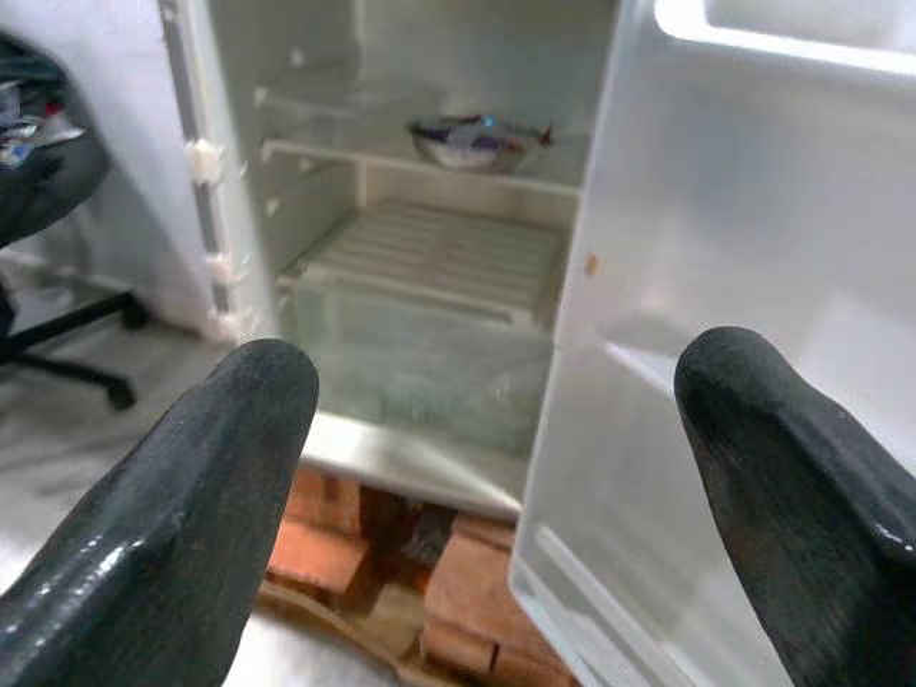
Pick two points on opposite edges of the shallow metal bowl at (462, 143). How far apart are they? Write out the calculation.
Real span ≈ 13.8 cm
Endpoints: (414, 143), (551, 143)
Apparent span = 551 − 414 = 137 px
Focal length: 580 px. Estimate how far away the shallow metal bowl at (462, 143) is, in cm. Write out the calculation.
Depth = focal length × real span / apparent span = 580 × 13.8 / 137 = 58.4 cm
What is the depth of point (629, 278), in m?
0.385
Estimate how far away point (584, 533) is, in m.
0.494
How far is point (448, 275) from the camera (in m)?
0.726
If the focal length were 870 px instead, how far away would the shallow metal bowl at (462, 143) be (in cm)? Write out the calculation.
Depth = focal length × real span / apparent span = 870 × 13.8 / 137 = 87.6 cm
